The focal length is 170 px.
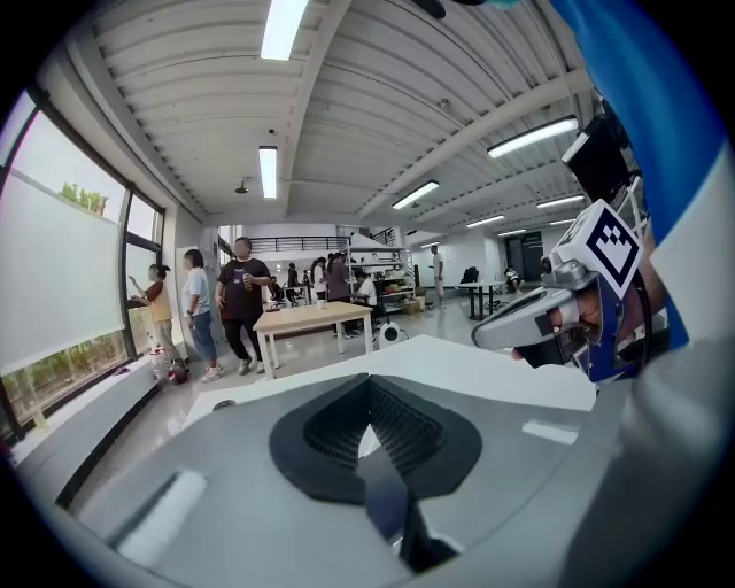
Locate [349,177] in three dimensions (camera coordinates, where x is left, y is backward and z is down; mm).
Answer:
(283, -2806, -2032)

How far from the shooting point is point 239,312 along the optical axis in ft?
5.672

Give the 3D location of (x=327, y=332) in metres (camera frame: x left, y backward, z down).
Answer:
(0.786, -3.522, 0.904)

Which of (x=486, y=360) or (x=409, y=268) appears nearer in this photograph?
(x=486, y=360)

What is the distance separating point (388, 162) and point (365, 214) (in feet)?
5.952

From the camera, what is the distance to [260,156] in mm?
1485

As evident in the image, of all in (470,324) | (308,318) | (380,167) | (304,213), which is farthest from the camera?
(304,213)

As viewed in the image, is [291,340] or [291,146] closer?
[291,146]

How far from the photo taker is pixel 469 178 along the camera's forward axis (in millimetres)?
2837

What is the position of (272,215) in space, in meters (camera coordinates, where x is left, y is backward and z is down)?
(2.160, -3.580, -1.734)

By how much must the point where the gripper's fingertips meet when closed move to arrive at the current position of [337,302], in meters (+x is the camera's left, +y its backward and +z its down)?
(0.373, -2.091, 0.116)

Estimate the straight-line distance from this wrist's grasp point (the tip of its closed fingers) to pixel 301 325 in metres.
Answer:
1.353

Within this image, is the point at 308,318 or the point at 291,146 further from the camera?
the point at 291,146

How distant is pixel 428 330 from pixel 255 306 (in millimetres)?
2862

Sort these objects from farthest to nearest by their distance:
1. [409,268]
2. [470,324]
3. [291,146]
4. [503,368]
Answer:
[409,268] → [470,324] → [291,146] → [503,368]

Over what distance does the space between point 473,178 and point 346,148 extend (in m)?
2.601

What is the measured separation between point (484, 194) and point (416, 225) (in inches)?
83.96

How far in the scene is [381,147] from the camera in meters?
2.074

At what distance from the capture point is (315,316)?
147.7 cm

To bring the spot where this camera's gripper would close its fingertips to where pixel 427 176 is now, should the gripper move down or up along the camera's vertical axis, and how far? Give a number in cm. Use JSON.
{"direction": "up", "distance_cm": 221.0}

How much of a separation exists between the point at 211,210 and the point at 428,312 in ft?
19.092

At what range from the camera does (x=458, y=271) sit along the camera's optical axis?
562.3cm

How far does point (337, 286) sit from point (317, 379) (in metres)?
2.800

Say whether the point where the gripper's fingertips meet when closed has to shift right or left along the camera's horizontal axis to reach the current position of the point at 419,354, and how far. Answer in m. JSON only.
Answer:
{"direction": "right", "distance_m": 0.175}

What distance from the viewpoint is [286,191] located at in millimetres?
2636

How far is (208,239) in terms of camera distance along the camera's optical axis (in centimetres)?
317.0

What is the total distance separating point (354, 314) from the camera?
1.538 m
